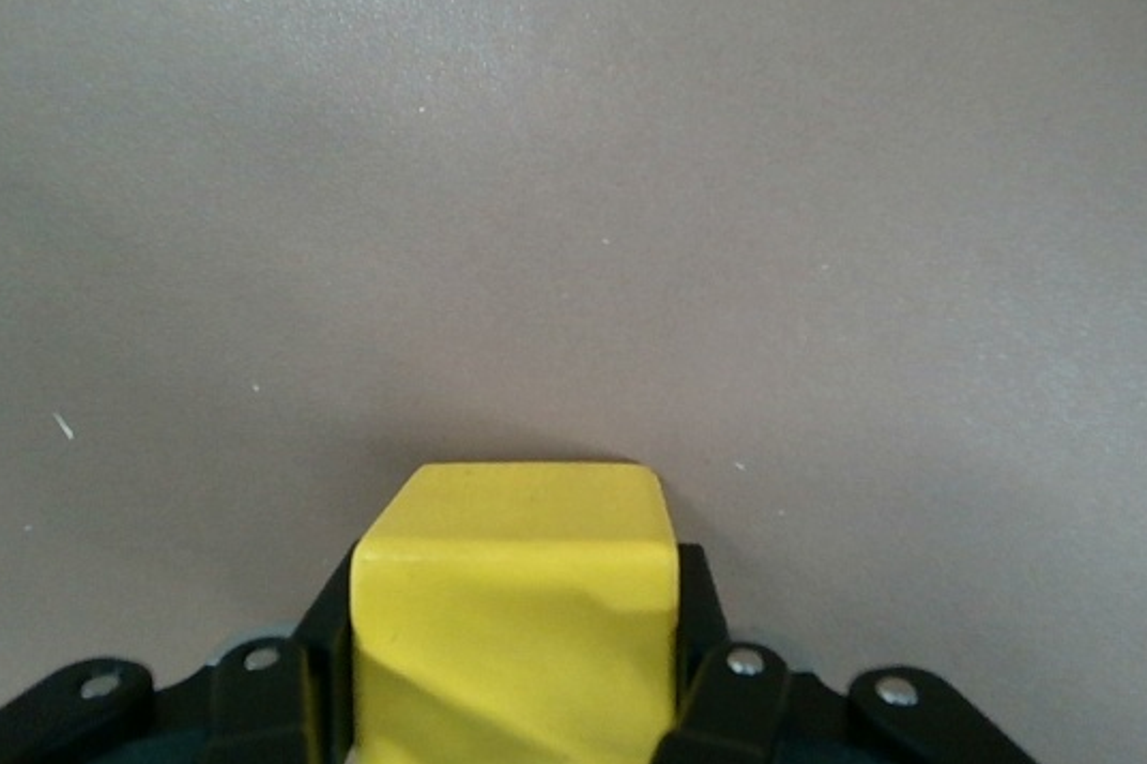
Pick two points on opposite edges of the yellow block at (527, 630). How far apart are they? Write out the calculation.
Actual size ≈ 4.5 cm
Endpoints: (356, 630), (675, 630)
Size in pixels = 675 - 356 = 319 px
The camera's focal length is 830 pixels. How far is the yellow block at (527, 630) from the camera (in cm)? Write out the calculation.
Distance from the camera = focal length · actual size / size in pixels = 830 · 4.5 / 319 = 11.7 cm
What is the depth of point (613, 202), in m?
0.17
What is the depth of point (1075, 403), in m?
0.17
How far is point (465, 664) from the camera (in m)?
0.12
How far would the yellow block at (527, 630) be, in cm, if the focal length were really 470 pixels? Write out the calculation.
Distance from the camera = focal length · actual size / size in pixels = 470 · 4.5 / 319 = 6.6 cm
